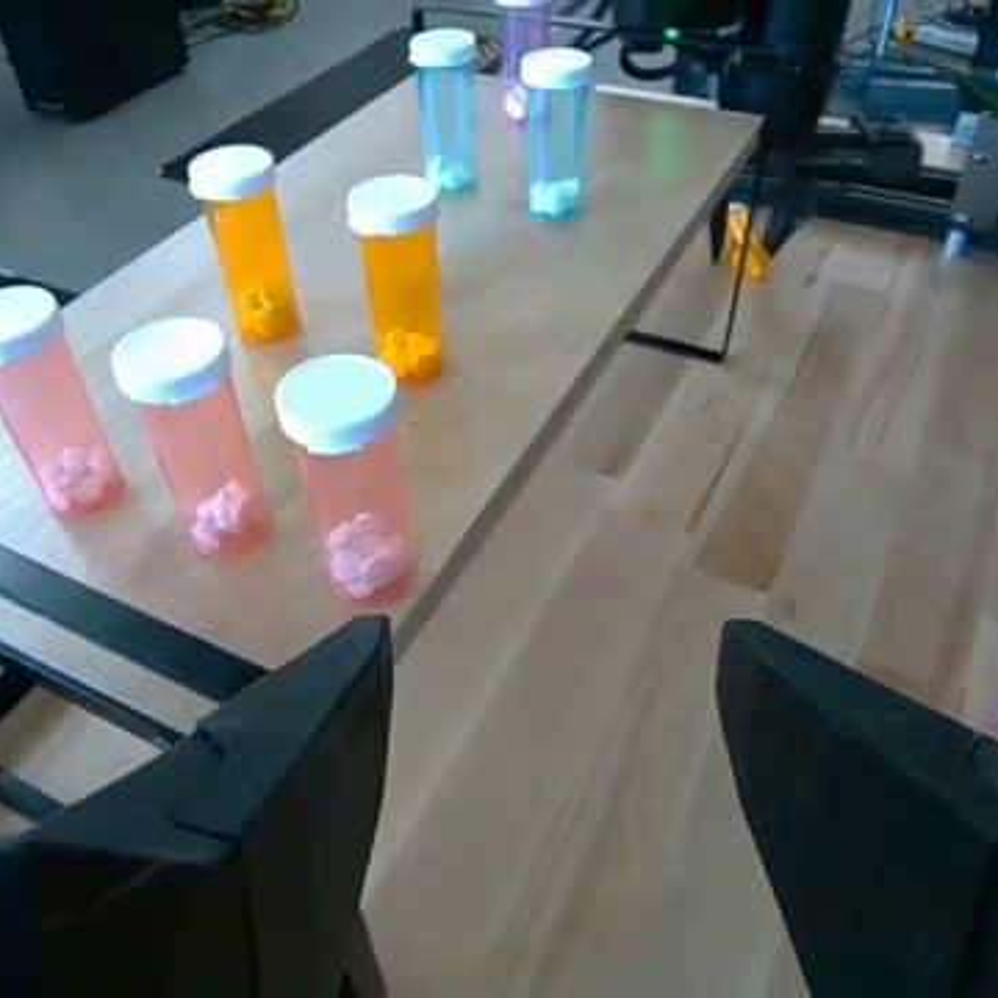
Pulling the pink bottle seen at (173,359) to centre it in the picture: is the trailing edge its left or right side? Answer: left
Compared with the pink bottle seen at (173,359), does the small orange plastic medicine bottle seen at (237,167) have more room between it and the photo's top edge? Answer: no
